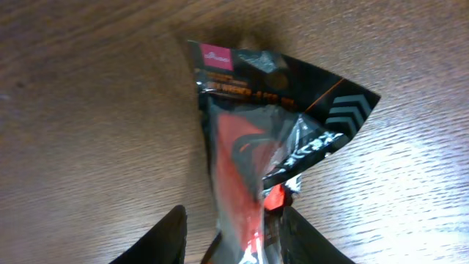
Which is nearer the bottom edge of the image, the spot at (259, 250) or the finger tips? the spot at (259, 250)
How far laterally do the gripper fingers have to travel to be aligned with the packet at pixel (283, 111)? right: 0.024 metres
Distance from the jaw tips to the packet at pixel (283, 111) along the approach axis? approx. 0.031 metres
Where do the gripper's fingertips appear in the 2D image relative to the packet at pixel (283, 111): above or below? below
